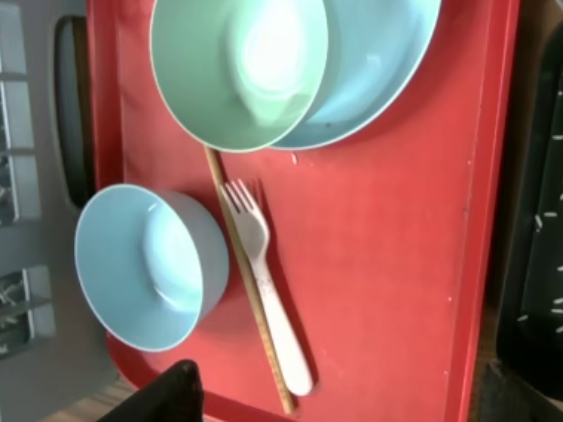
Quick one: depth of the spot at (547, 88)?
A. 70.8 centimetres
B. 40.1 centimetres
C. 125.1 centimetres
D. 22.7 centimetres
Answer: D
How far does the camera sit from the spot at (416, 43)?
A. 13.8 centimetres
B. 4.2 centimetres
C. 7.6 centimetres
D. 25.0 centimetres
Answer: D
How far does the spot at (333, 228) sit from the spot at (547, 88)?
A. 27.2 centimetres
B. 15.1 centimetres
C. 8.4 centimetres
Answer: B
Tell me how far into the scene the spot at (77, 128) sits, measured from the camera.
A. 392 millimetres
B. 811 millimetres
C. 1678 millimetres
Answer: A
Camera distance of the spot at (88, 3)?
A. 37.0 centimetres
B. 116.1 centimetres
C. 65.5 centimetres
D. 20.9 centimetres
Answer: A
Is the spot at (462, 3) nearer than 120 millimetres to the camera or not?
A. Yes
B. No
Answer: B
